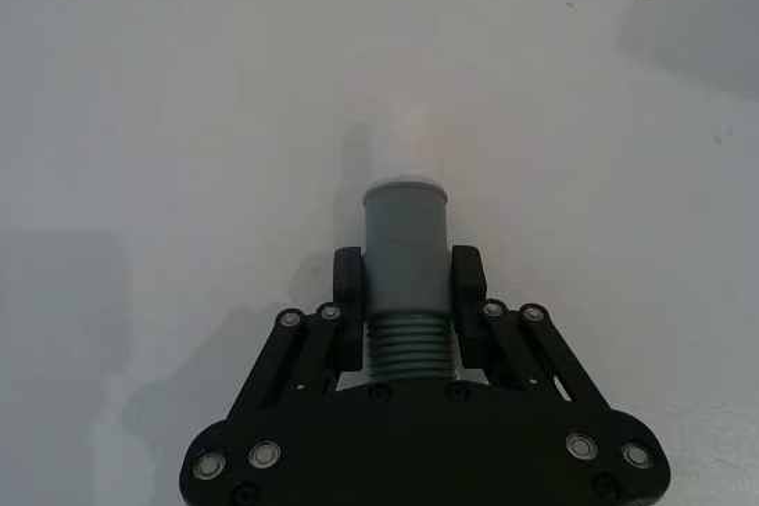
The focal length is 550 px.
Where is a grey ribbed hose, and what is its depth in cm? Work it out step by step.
Pixel: (408, 257)
Edge pixels: (367, 282), (448, 278)
Size in the image = √((448 - 367)² + (282 - 278)²) = 81 px
Actual size ≈ 2.4 cm
Depth = focal length × actual size / size in the image = 550 × 2.4 / 81 = 16.3 cm
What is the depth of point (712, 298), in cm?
18.6
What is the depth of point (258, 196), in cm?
21.4
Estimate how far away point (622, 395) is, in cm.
17.5
